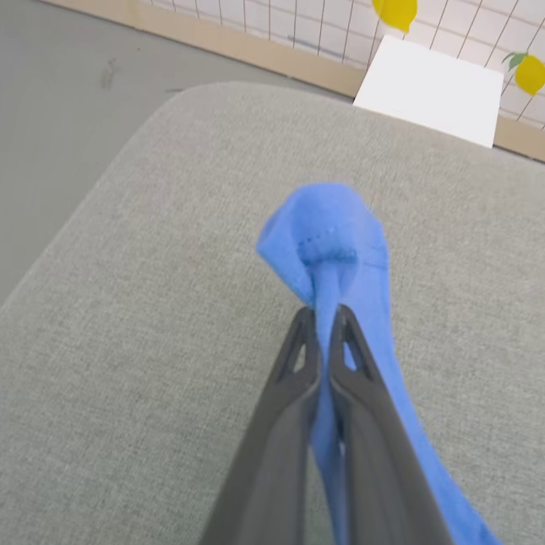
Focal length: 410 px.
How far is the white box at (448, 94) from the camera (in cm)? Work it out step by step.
Real size ≈ 21.9 cm
Opposite edges: (368, 69), (499, 110)
Size in pixels = √((499 - 368)² + (110 - 69)²) = 137 px
Depth = focal length × real size / size in pixels = 410 × 21.9 / 137 = 65.5 cm
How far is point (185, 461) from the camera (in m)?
0.183
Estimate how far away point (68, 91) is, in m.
0.804
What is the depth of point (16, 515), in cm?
17.2
